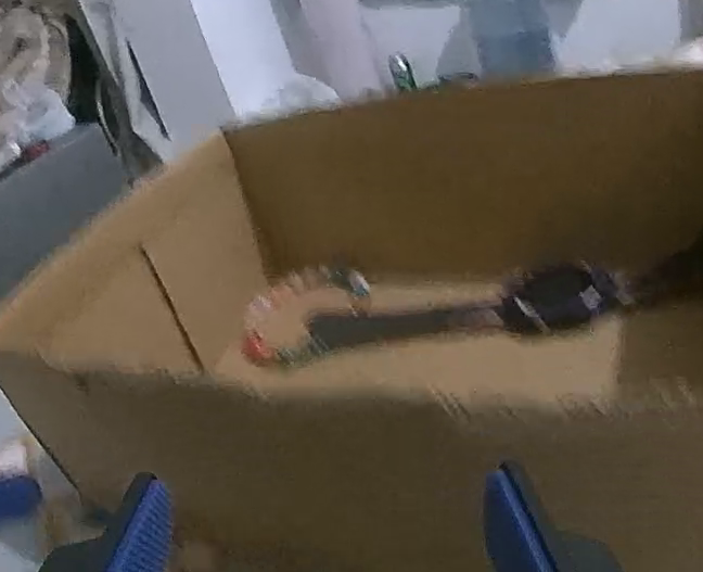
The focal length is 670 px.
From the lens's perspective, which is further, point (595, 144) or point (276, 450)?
point (595, 144)

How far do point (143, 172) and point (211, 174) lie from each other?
6.112 ft

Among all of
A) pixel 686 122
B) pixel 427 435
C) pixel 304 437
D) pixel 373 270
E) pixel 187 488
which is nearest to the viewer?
pixel 427 435

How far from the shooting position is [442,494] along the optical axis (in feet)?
0.57

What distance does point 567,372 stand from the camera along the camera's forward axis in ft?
0.97

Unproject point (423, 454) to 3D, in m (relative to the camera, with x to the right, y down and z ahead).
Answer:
(0.019, 0.043, 0.166)

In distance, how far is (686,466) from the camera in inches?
5.28

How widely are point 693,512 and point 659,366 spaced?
0.491 feet

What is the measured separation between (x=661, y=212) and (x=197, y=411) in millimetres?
252

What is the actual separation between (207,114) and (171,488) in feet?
6.24

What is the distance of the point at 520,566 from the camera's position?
0.09m

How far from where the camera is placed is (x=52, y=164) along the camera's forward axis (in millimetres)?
1552

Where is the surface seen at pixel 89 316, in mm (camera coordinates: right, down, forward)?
(-129, 14, 312)

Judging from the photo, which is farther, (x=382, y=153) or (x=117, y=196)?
(x=117, y=196)

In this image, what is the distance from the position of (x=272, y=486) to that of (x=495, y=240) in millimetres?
217

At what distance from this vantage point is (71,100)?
1965 millimetres

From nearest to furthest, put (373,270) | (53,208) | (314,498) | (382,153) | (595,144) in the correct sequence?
(314,498) < (595,144) < (382,153) < (373,270) < (53,208)

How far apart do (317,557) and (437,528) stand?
0.215ft

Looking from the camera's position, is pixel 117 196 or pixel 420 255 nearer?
pixel 420 255

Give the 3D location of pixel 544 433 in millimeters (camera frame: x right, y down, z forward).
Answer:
(44, 33, 145)

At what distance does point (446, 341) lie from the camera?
34.2 centimetres

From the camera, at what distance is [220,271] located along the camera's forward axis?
40.2 cm

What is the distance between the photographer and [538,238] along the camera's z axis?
360 mm
